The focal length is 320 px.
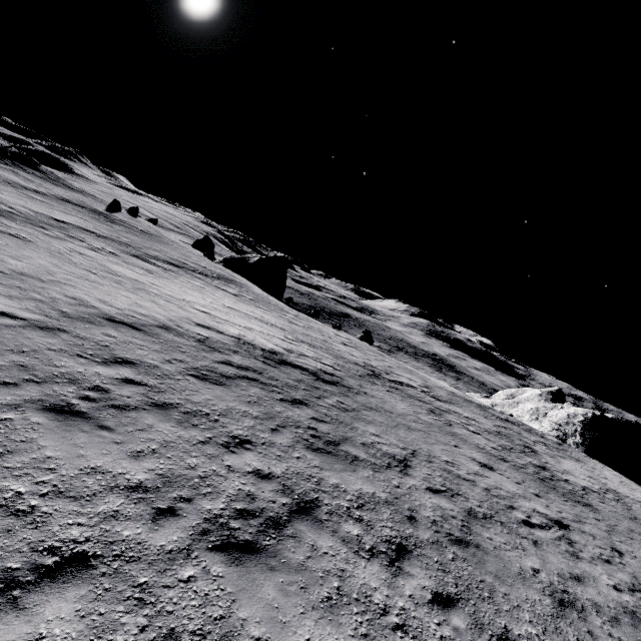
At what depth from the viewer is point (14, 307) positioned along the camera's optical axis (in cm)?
898

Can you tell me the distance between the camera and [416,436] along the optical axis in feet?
45.5

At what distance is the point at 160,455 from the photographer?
244 inches

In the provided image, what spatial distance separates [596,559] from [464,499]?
188 inches

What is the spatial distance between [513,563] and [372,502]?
156 inches

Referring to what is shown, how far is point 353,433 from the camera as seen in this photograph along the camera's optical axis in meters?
11.2

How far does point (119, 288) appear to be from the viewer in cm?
1481

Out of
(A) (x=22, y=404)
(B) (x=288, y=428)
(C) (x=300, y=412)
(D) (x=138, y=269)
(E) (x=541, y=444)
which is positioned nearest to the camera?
(A) (x=22, y=404)

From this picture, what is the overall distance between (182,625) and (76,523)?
1961mm

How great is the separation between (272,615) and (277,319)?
69.4 feet

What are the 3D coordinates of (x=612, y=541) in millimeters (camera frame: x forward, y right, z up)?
(12383, 11280, -8533)

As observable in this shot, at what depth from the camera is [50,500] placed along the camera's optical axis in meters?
4.48

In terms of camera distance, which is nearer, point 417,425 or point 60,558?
point 60,558

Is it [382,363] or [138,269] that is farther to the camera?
[382,363]

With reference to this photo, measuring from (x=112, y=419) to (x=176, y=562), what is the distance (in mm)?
3356

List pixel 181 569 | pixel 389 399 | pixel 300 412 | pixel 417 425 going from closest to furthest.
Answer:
pixel 181 569
pixel 300 412
pixel 417 425
pixel 389 399

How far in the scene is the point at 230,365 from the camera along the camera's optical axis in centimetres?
1212

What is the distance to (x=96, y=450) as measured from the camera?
18.5ft

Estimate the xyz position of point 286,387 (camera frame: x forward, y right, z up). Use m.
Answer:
(12.55, -1.31, -2.61)

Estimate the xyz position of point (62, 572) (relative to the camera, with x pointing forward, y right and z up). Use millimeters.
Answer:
(3764, -3029, -2958)

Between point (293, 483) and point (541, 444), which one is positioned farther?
point (541, 444)

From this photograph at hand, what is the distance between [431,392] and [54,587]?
23.8 metres

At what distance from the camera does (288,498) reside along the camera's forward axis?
6.67 meters
